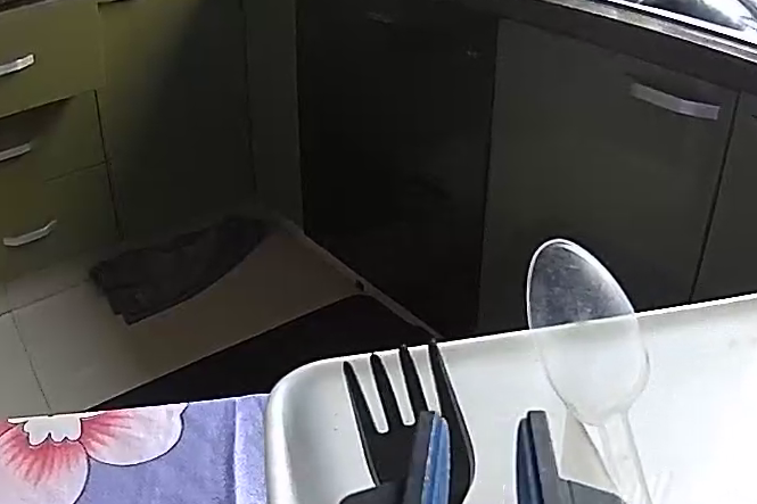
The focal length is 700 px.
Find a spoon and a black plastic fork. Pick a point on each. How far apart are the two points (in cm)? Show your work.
Spoon: pixel (589, 343), depth ≈ 16.1 cm
Black plastic fork: pixel (386, 445), depth ≈ 14.2 cm
Difference across the image ≈ 4.9 cm
Depth difference = 16.1 − 14.2 = 1.9 cm
Straight-line distance = √(difference across the image² + depth difference²) = √(4.9² + 1.9²) = 5.3 cm
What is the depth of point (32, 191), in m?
1.396
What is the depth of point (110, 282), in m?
1.582
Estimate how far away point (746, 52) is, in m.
0.763
